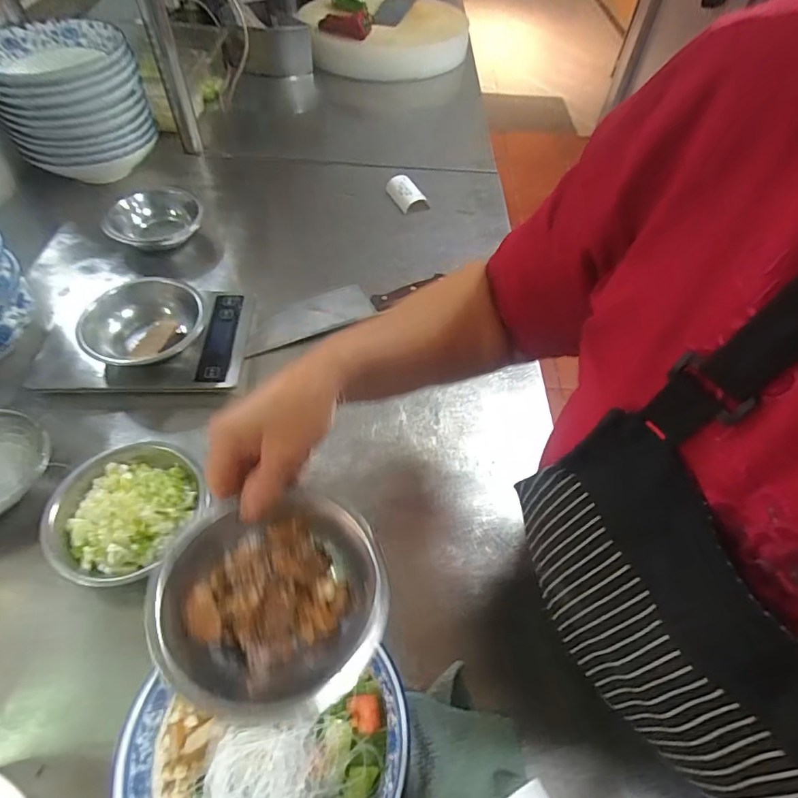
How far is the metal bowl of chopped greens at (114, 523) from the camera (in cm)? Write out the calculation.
Endpoints: (174, 445), (61, 576)
Actual span ≈ 15.9 cm
Span in pixels = √((174 − 61)² + (576 − 445)²) = 173 px
Focal length ≈ 480 px
Depth = focal length × actual span ÷ span in pixels = 480 × 15.9 ÷ 173 = 44.1 cm
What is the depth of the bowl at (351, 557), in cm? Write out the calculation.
Endpoints: (144, 605), (389, 605)
Actual span ≈ 14.7 cm
Span in pixels = 389 − 144 = 245 px
Depth = focal length × actual span ÷ span in pixels = 480 × 14.7 ÷ 245 = 28.8 cm
